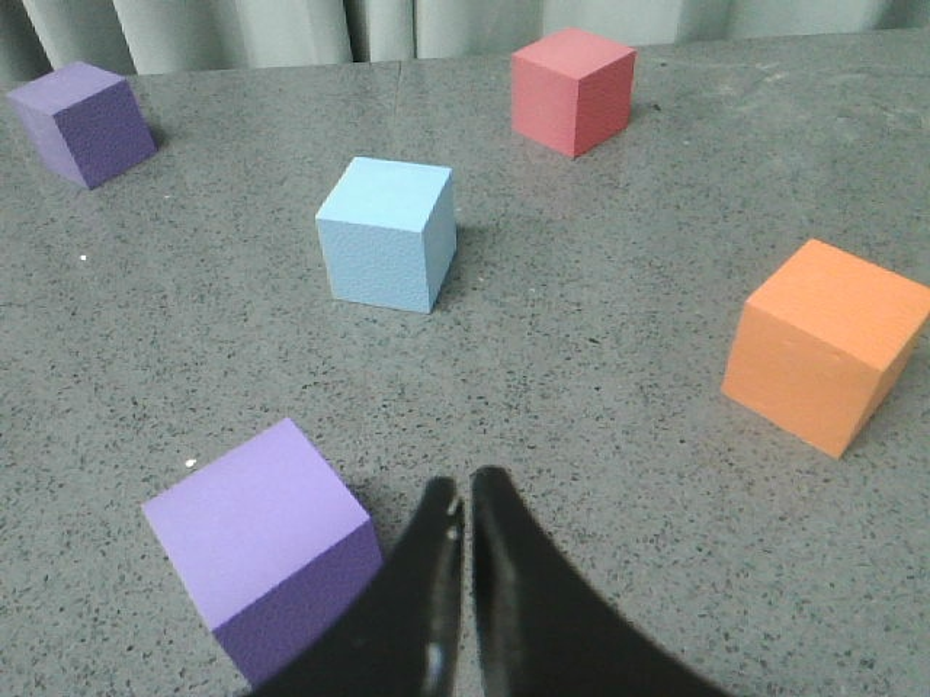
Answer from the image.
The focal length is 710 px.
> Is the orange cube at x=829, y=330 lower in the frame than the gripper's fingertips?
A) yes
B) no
B
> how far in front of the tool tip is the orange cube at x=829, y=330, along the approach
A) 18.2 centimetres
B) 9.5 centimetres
A
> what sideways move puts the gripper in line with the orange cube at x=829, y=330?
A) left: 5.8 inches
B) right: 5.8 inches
B
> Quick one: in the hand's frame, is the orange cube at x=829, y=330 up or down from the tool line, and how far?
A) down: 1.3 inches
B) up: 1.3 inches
A
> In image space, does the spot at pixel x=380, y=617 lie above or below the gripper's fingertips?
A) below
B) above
A
